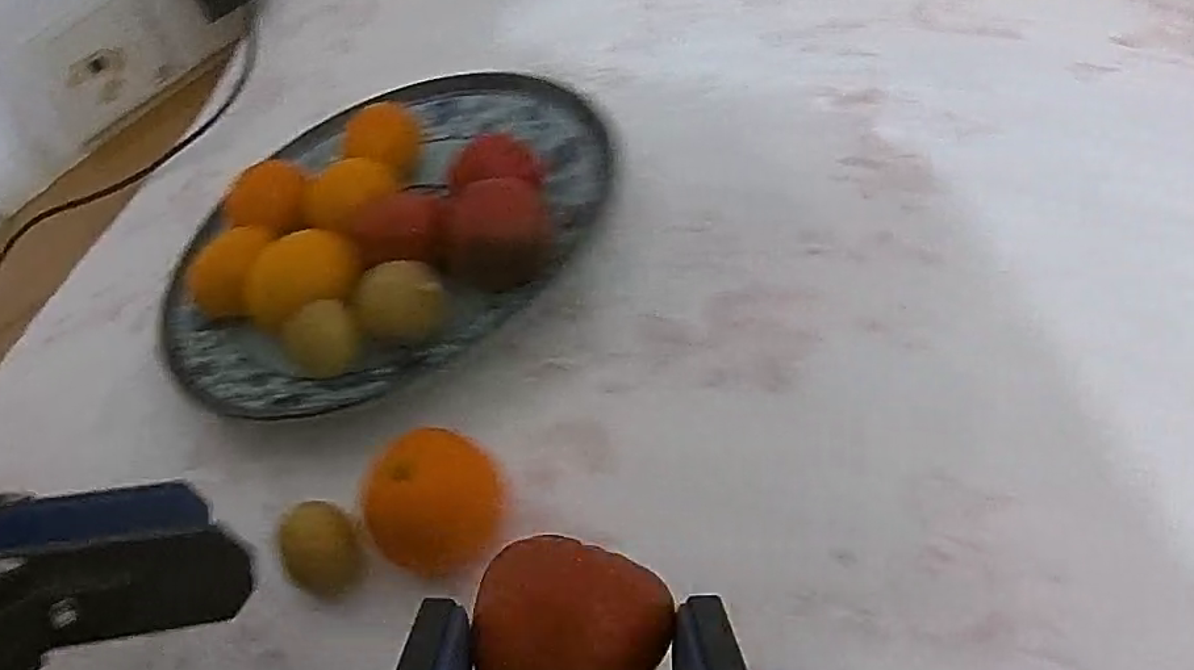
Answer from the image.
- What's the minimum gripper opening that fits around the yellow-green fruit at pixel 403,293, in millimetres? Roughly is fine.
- About 27 mm
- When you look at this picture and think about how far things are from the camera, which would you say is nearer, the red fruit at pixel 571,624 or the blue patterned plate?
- The red fruit
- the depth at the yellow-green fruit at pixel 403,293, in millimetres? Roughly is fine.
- About 229 mm
